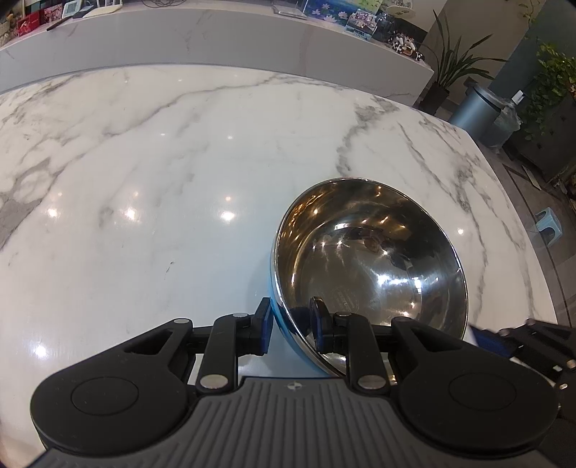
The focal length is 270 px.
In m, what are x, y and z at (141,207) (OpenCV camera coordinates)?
(-0.123, -0.026, 0.192)

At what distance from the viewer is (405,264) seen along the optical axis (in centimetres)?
17.8

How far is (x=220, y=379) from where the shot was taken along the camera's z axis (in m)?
0.06

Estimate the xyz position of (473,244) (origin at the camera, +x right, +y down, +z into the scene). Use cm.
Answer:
(23.4, 0.6, 29.2)

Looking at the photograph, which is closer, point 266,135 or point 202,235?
point 202,235

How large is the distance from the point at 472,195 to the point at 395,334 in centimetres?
37.7

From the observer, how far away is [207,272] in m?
0.18

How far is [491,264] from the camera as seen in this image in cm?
28.7

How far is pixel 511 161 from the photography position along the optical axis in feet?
5.79

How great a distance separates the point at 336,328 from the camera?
0.10 m

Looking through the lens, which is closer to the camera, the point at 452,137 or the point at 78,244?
the point at 78,244

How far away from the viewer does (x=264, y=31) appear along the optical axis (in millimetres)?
961

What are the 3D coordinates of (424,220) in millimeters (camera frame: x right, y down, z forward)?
(89, -13, 167)

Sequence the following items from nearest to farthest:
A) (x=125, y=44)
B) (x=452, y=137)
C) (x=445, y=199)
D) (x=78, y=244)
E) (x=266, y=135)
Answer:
(x=78, y=244)
(x=266, y=135)
(x=445, y=199)
(x=452, y=137)
(x=125, y=44)

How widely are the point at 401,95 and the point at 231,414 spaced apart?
1699mm

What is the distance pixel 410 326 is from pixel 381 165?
0.26m

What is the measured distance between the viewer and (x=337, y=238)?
0.585 ft

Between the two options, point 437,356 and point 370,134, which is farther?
point 370,134

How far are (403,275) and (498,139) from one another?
2.15 metres

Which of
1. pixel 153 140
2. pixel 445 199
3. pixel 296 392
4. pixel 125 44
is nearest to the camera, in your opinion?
pixel 296 392

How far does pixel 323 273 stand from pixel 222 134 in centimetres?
18.2

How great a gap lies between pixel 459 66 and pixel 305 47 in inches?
37.53

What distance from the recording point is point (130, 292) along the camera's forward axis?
0.520 ft
